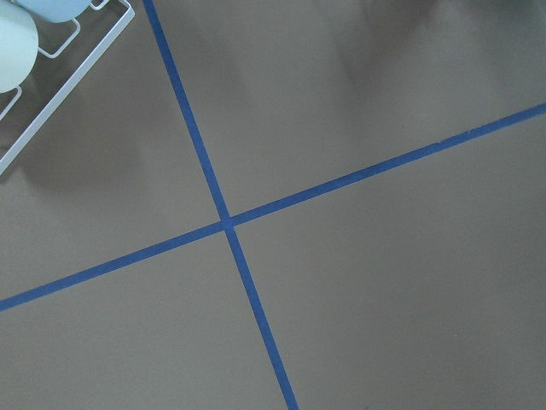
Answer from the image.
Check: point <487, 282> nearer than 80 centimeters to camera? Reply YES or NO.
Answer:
YES
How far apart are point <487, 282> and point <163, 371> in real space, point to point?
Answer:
33.6 centimeters
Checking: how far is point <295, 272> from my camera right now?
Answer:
39.8 centimeters
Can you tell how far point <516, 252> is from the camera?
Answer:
40.5 centimeters
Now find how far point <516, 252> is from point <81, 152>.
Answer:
45.3 centimeters
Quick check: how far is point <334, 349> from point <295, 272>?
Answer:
8.6 centimeters
